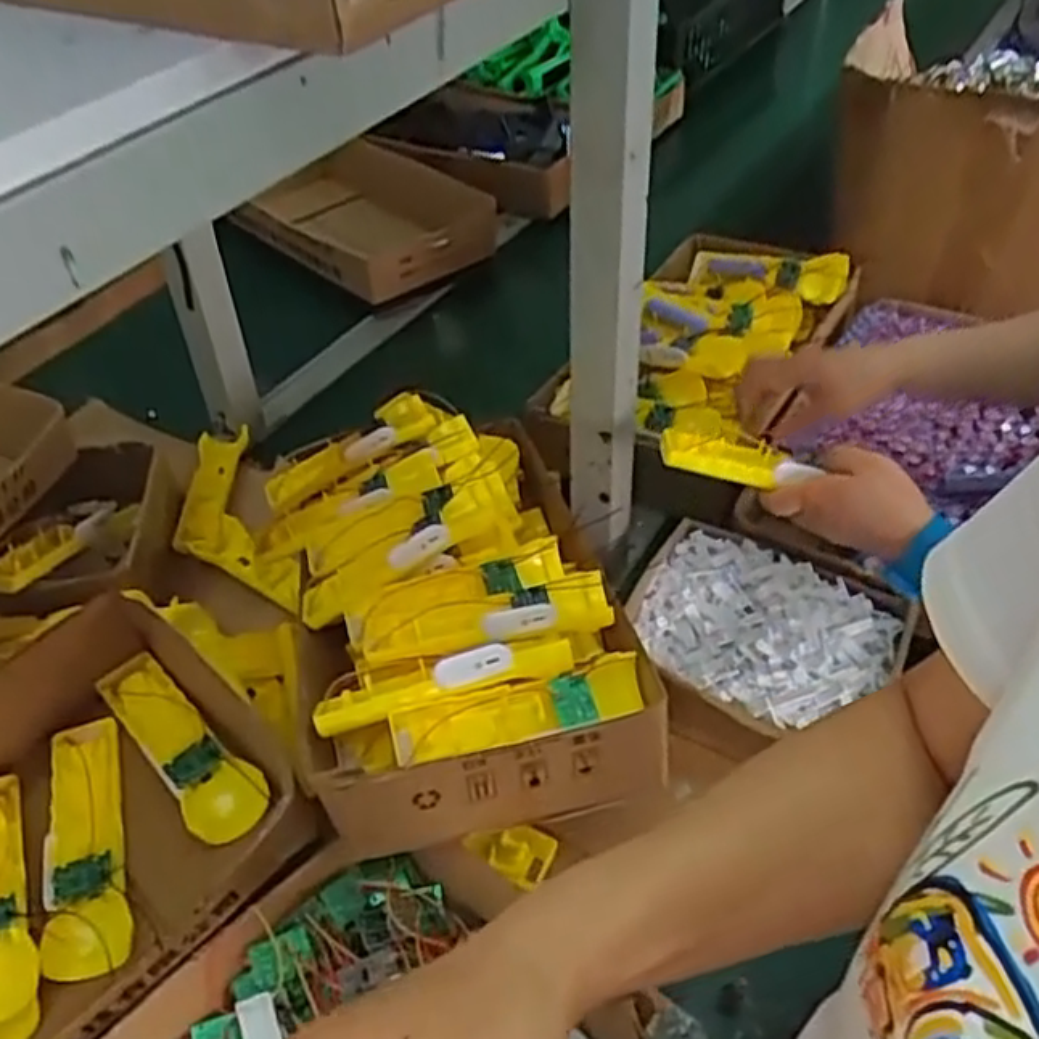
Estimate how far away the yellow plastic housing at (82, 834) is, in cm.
60.9
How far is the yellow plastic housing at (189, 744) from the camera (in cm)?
64.3
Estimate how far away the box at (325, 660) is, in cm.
72.8
